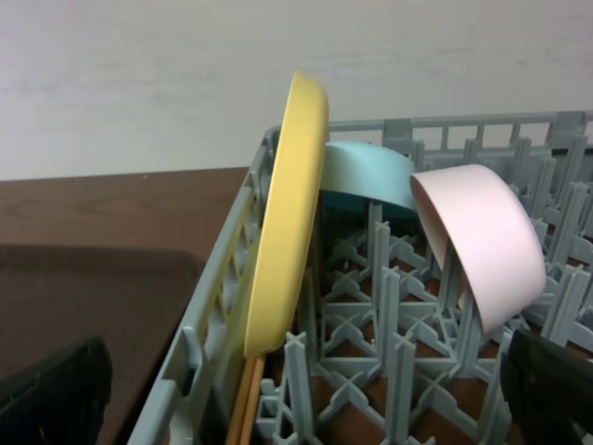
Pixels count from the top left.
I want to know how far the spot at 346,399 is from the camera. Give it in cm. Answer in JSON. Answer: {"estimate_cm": 25.9}
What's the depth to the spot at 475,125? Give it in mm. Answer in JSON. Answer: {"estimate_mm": 467}
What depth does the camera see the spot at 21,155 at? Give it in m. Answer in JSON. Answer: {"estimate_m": 0.634}
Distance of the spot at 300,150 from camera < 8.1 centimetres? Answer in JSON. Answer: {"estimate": false}
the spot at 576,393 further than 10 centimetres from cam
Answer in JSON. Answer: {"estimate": false}
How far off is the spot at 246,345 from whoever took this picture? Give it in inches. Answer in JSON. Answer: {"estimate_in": 8.1}
